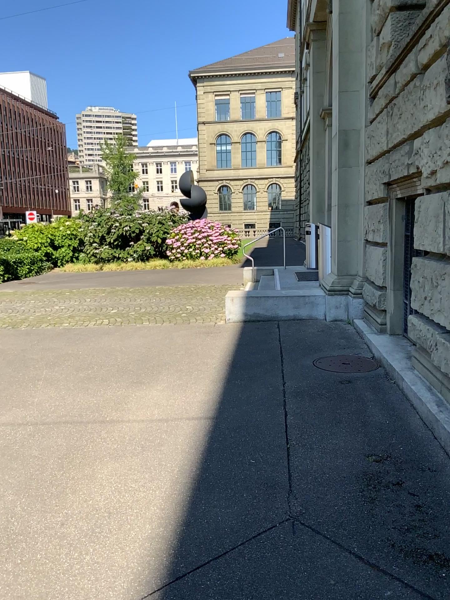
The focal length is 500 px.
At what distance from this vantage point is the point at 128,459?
323 centimetres

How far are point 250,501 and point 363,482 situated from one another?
0.66 m

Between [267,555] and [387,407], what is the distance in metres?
1.93

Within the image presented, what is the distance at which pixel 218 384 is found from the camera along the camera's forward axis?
4684mm

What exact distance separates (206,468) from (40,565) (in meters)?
1.11

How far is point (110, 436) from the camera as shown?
361 cm

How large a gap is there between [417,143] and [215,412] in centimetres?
279

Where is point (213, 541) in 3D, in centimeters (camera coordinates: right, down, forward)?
(-5, 118, 238)

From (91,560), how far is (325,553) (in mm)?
1070

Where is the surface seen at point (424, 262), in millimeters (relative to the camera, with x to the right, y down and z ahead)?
(1644, -254, 4098)

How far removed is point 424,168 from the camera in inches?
157

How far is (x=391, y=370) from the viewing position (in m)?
4.50

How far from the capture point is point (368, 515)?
2523mm

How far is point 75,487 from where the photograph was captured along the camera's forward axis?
2900mm

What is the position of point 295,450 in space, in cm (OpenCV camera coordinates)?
(47, 102, 327)

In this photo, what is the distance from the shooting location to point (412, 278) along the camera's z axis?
14.2 ft

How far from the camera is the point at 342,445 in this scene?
3.29m

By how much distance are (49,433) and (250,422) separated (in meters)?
1.50
